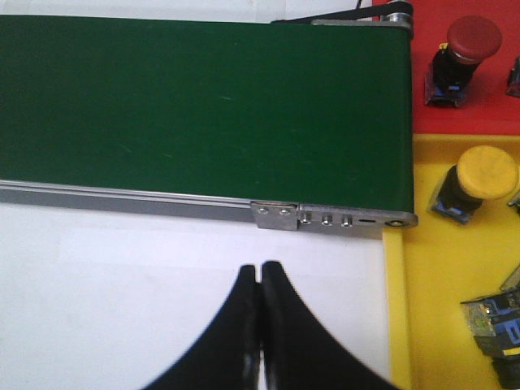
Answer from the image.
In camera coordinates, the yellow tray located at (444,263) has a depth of 0.32 m.
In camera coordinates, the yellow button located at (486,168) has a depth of 0.26 m.
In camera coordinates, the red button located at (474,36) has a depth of 0.30 m.
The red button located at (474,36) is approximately 0.04 m in width.
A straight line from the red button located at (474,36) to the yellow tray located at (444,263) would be 0.17 m long.
